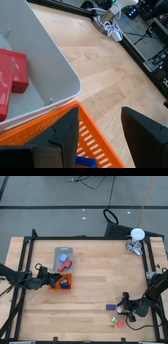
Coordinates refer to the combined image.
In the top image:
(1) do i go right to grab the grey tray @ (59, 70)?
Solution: no
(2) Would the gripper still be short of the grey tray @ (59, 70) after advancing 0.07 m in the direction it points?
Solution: yes
